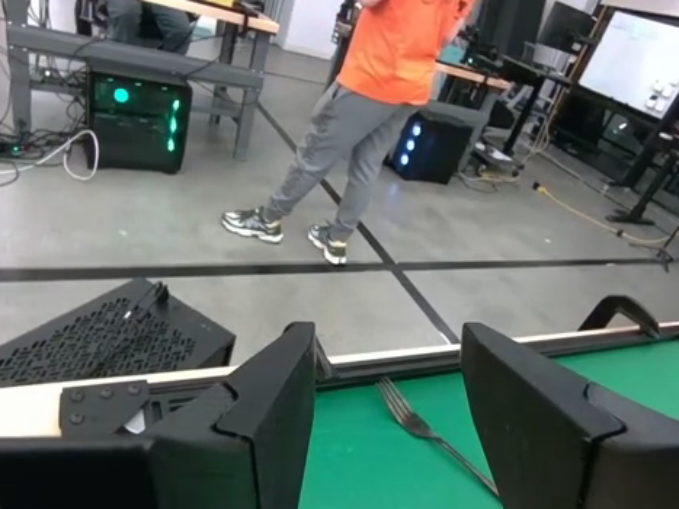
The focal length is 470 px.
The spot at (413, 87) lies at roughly 6ft from the camera.
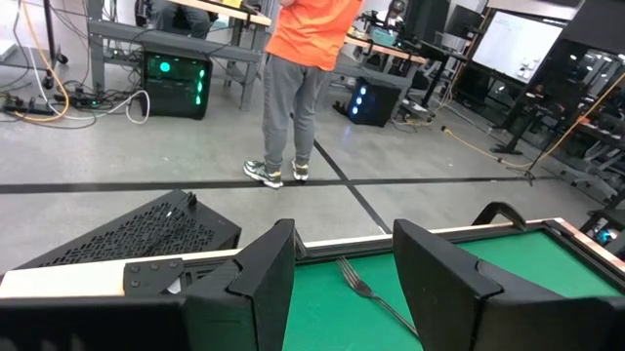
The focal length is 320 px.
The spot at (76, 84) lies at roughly 8ft from the camera.
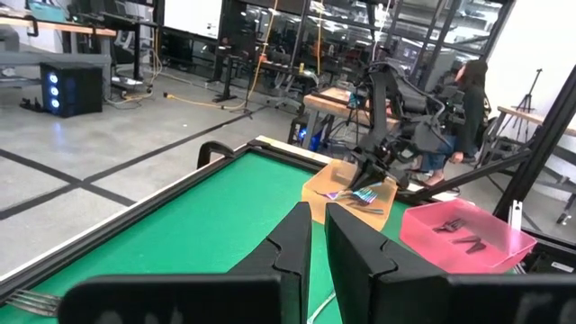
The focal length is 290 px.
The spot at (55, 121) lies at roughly 9ft from the camera.
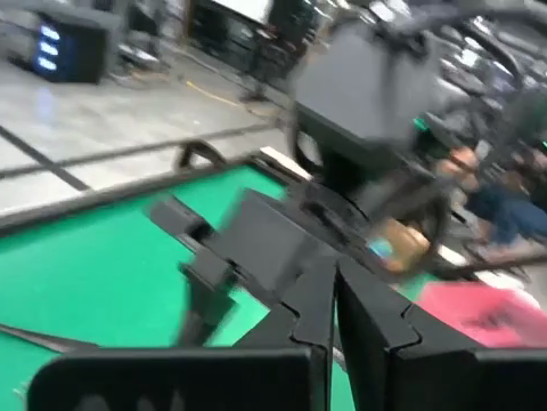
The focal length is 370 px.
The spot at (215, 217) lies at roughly 2ft from the camera.
